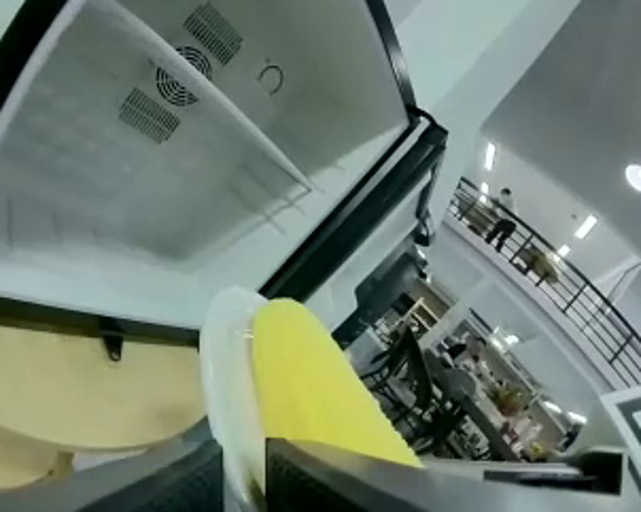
Judging by eye, pixel <130, 300> is 34 cm from the camera.
The 3D distance between pixel <41, 183> and pixel <113, 143> comes to 12 cm.
The photo places pixel <508, 109> at a depth of 467 cm.
Seen from the camera, pixel <113, 143> lies at a depth of 38 cm.
Behind pixel <41, 183>, at a greater camera distance, sits pixel <196, 202>, by 21 cm.
Of the two, pixel <321, 175> and pixel <128, 319>, the one nearest the camera is pixel <128, 319>.
